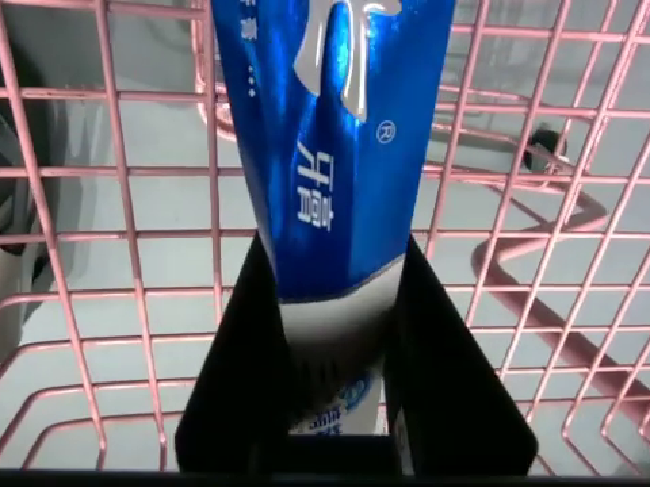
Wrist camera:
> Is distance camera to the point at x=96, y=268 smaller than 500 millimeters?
No.
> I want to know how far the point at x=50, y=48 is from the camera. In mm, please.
640 millimeters.
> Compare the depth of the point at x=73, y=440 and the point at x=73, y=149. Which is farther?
The point at x=73, y=440.
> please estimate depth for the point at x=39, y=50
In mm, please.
635 millimeters.
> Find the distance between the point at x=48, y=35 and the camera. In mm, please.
632 millimeters.
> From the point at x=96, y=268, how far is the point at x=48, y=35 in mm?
397 millimeters.
